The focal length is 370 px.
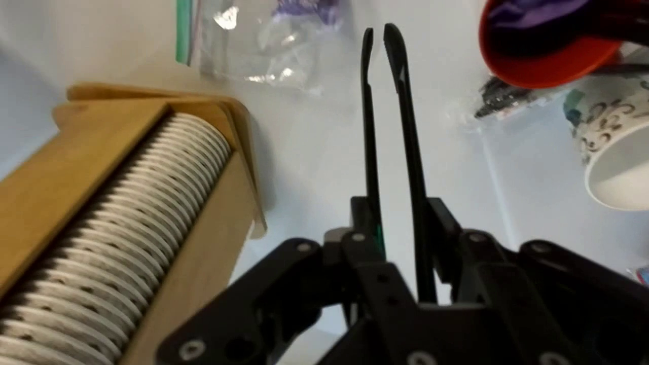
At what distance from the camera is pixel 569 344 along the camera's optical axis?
74 millimetres

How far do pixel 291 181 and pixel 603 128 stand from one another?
0.338 metres

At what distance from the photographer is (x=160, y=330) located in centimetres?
29.3

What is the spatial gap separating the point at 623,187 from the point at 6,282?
1.529 feet

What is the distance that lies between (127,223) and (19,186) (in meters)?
0.103

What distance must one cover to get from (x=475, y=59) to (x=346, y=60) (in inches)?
4.85

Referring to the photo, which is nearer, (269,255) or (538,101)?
(269,255)

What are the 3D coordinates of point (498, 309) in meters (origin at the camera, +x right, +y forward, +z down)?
(0.040, 0.087, 0.029)

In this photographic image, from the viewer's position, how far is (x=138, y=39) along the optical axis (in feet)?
1.291

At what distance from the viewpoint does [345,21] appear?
34.8cm

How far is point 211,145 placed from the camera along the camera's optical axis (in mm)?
399

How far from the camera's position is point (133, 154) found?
13.94 inches

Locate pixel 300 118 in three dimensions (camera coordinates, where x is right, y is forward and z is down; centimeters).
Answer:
(-3.0, 42.9, -7.5)

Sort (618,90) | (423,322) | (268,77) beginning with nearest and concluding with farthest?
(423,322), (618,90), (268,77)

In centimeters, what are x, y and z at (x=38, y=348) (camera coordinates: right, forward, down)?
(-17.3, 22.3, 9.9)

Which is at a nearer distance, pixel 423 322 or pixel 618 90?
pixel 423 322

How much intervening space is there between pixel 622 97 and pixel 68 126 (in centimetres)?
50.4

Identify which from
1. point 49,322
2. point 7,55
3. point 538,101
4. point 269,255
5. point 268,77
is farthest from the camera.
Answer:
point 7,55

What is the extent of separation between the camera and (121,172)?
33.3 centimetres

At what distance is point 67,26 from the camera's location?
0.397m

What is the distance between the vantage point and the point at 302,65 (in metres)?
0.381

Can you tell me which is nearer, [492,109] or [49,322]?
[49,322]

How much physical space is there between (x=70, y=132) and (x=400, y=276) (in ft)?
1.305
